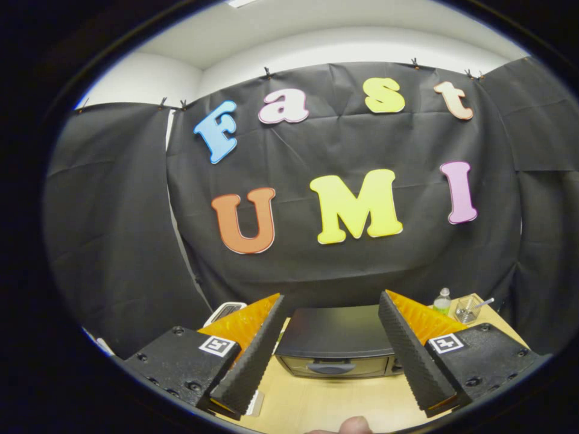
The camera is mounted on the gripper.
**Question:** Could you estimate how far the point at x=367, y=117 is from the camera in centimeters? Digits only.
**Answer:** 68.5

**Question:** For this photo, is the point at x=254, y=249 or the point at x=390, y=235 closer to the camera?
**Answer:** point at x=390, y=235

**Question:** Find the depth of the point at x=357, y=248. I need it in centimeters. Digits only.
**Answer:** 71.1

